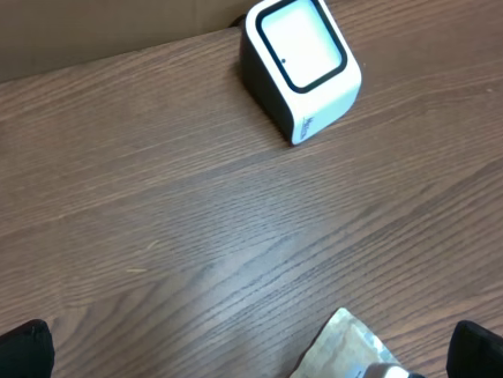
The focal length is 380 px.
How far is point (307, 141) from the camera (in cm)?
41.2
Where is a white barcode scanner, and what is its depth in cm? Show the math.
Pixel: (301, 74)
Opposite edges: (249, 90), (341, 37)
Size in the image = sqrt((341 - 249)^2 + (90 - 37)^2) = 106 px
Real size: about 10.6 cm
Depth = focal length * real size / size in the image = 380 * 10.6 / 106 = 38.0 cm
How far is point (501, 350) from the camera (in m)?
0.070
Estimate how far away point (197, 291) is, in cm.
35.6
